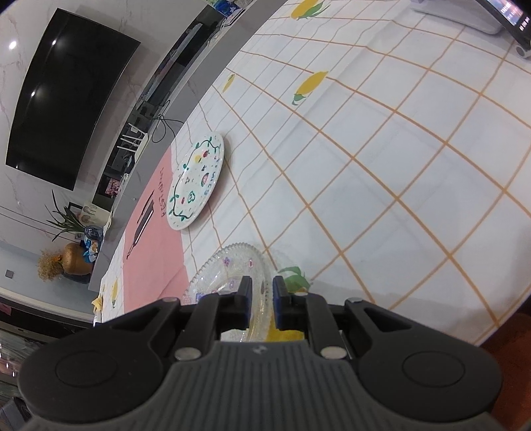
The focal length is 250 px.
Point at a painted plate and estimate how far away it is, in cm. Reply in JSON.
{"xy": [194, 181], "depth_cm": 33.5}
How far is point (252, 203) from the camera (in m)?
0.232
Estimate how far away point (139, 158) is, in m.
1.397
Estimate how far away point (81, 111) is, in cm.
115.5
